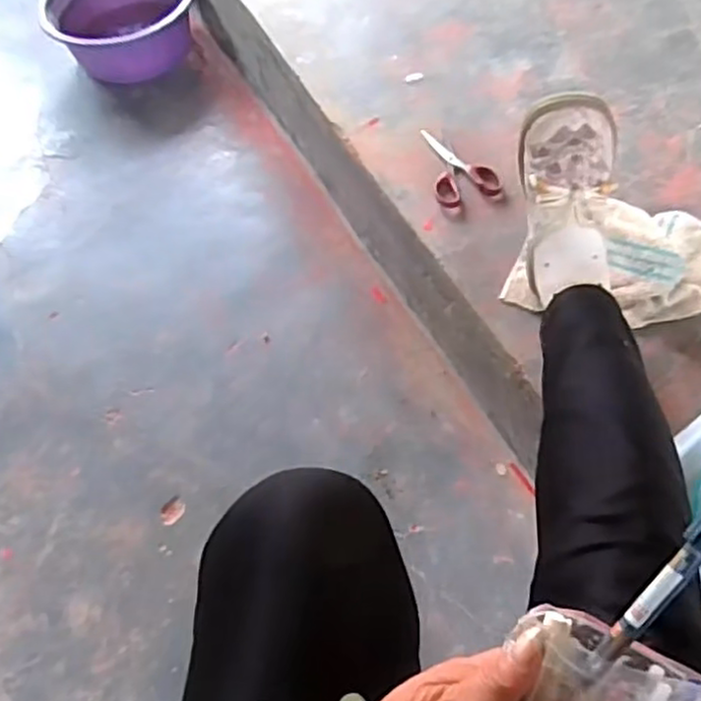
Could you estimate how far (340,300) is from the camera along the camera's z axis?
1.083 metres

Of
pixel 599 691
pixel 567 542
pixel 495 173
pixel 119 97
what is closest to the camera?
pixel 599 691

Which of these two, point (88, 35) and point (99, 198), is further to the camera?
point (88, 35)

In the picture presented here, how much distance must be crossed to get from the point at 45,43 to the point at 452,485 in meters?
1.243

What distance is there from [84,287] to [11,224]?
0.672ft

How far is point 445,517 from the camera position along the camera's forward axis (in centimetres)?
88.1

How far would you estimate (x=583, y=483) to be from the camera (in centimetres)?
57.5

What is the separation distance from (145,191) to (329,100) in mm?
381

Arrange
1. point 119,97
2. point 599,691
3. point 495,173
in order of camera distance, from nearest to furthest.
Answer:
point 599,691 < point 495,173 < point 119,97

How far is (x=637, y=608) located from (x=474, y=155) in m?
0.757

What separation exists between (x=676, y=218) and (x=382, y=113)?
423 millimetres

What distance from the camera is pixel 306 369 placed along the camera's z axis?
3.342ft

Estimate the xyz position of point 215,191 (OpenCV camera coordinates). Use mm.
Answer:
(-228, -267, 1233)

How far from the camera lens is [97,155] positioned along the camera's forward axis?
1.293m

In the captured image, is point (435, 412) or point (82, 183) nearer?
point (435, 412)

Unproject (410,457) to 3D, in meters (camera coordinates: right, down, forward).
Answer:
(0.079, 0.142, 0.925)

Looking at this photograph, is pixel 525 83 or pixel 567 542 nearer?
pixel 567 542

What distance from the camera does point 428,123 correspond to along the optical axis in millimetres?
1013

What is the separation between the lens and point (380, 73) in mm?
1089

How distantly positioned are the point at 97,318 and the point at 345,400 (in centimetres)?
39.9

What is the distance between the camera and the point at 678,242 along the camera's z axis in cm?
83.1

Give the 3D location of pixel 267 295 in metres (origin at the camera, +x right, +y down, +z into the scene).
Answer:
(-0.125, -0.081, 1.088)

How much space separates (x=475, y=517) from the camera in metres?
0.876
